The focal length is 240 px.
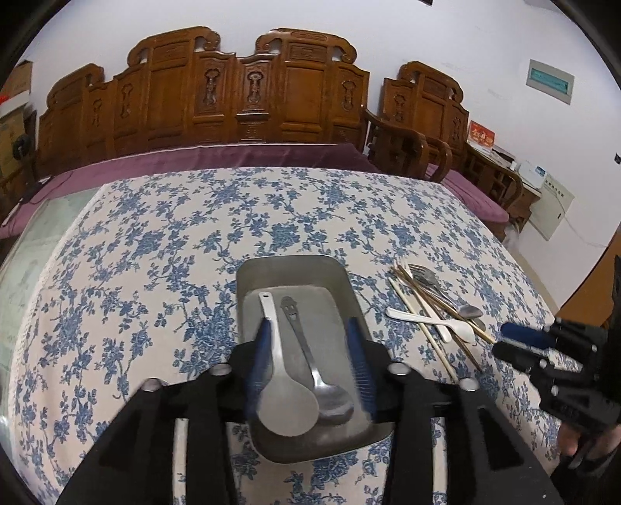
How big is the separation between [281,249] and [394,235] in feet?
0.714

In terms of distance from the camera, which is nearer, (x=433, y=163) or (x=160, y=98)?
(x=160, y=98)

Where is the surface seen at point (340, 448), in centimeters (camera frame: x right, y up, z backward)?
(2.8, -17.3, -17.5)

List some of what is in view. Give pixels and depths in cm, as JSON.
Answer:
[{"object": "floral tablecloth", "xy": [155, 253], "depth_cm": 31.5}, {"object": "white spoon", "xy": [280, 385], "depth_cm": 20.7}, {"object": "steel spoon", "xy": [311, 361], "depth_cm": 23.9}, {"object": "metal tray", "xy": [342, 280], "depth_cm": 27.7}]

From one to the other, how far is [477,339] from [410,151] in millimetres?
743

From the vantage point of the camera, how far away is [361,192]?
53.7 centimetres

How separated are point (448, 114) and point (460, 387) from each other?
171.1 centimetres

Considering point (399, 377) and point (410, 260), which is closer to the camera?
point (399, 377)

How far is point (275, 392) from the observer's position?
199mm

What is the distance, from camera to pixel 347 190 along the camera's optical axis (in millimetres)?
534

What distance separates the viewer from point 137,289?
0.262 m

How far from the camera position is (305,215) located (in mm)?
435

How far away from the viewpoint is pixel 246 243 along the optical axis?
35.6 centimetres

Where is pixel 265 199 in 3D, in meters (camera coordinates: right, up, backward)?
(-0.089, 0.129, -0.456)

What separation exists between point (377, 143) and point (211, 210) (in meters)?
0.899

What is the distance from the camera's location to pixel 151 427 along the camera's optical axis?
0.159 ft

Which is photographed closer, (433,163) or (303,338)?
(303,338)

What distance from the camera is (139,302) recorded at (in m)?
0.251
